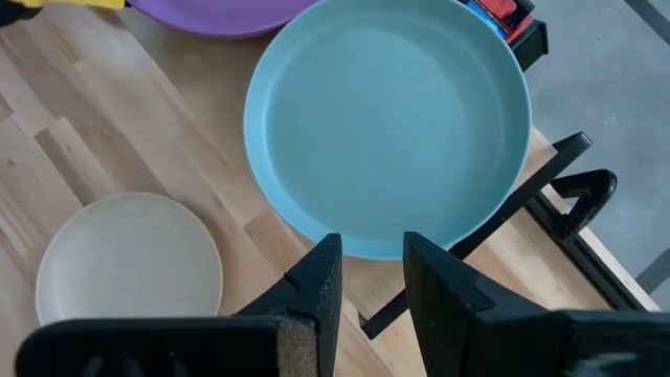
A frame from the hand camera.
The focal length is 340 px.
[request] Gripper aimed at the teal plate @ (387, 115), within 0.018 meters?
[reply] no
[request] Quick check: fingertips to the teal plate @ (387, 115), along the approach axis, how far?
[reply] 16 centimeters
